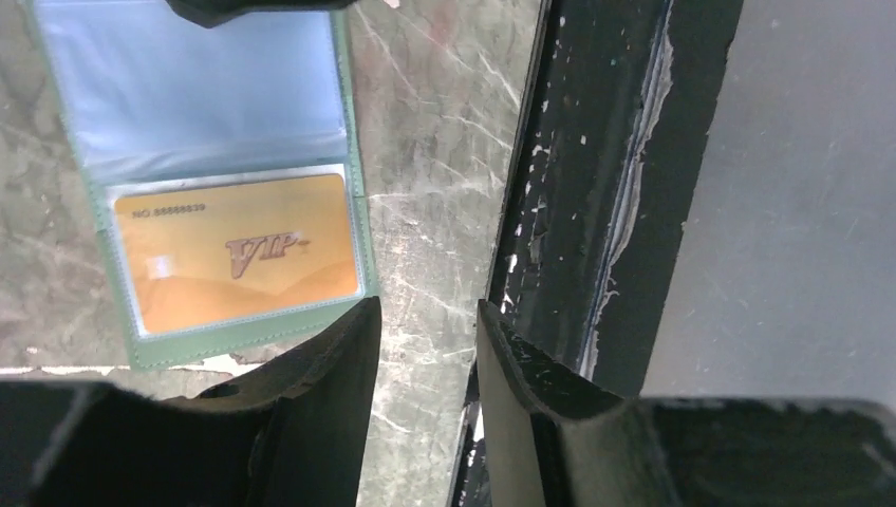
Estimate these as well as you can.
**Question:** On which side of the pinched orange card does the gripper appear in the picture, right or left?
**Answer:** right

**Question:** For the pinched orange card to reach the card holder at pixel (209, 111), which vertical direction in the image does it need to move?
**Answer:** up

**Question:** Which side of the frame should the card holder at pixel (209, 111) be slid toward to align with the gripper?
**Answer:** right

